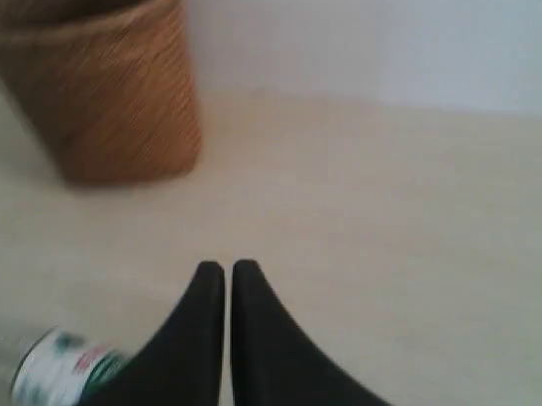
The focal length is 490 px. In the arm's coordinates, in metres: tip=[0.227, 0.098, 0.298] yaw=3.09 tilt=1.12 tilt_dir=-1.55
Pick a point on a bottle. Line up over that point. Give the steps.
Bottle: pixel (51, 367)
Where the gripper would land: below the image
Error right in the image: about -0.155 m
Error up in the image: about 0.075 m
Image right, in the arm's axes = (cos(yaw), sin(yaw)) = (cos(3.09), sin(3.09)) = (-0.999, 0.052)
Image up, in the arm's axes = (-sin(yaw), cos(yaw)) = (-0.052, -0.999)
Move = error right * image right + error up * image up = -0.155 * (-0.999, 0.052) + 0.075 * (-0.052, -0.999) = (0.151, -0.083) m
Goal = tip + move = (0.227, 0.098) + (0.151, -0.083) = (0.378, 0.015) m
Length of the move = sqrt(0.151^2 + (-0.083)^2) = 0.172 m
Lined up to begin with (within 0.02 m)? 0.172 >= 0.02, so no
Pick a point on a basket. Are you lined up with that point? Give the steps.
Basket: pixel (79, 31)
Where the gripper would land: below the image
Error right in the image: about -0.144 m
Error up in the image: about 0.316 m
Image right, in the arm's axes = (cos(yaw), sin(yaw)) = (cos(3.09), sin(3.09)) = (-0.999, 0.052)
Image up, in the arm's axes = (-sin(yaw), cos(yaw)) = (-0.052, -0.999)
Move = error right * image right + error up * image up = -0.144 * (-0.999, 0.052) + 0.316 * (-0.052, -0.999) = (0.127, -0.323) m
Goal = tip + move = (0.227, 0.098) + (0.127, -0.323) = (0.354, -0.225) m
Length of the move = sqrt(0.127^2 + (-0.323)^2) = 0.347 m
Lined up (within 0.02 m)? 0.347 >= 0.02, so no
